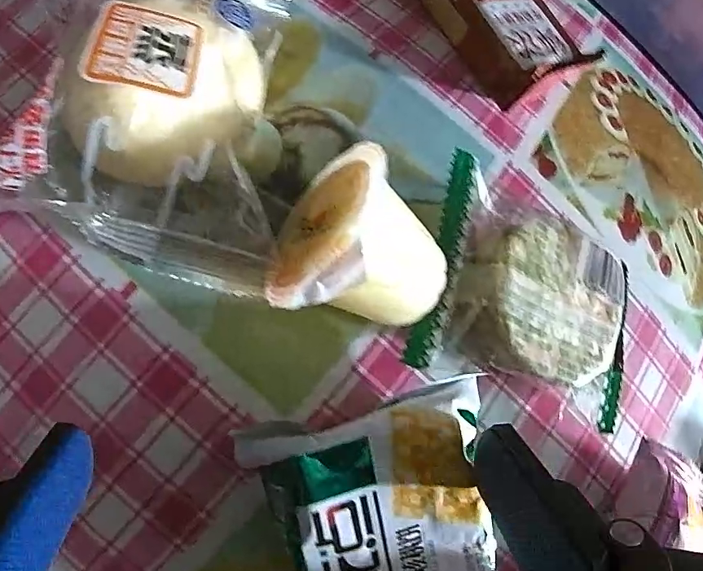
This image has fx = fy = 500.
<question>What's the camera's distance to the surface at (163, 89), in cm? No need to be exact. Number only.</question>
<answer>10</answer>
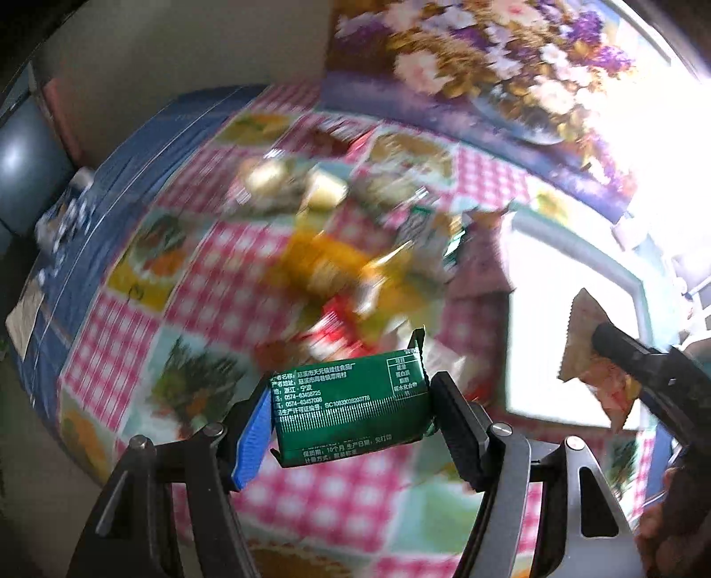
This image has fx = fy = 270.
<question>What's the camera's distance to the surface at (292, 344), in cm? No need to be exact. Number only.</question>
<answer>17</answer>
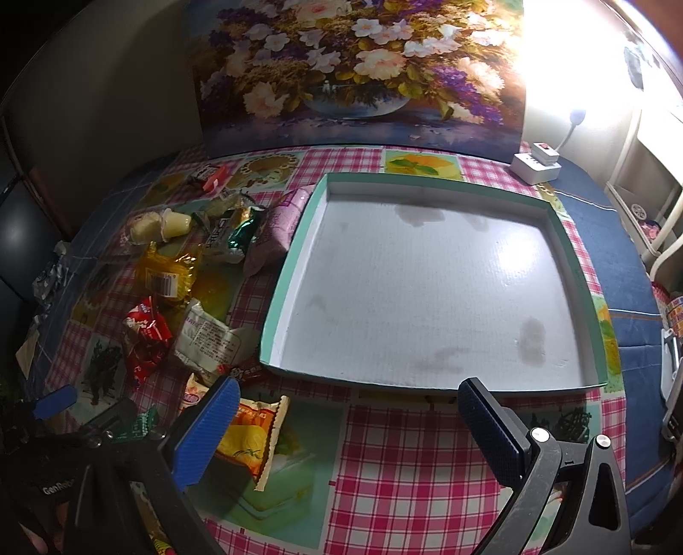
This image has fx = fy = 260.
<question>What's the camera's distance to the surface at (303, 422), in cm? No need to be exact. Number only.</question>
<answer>18</answer>
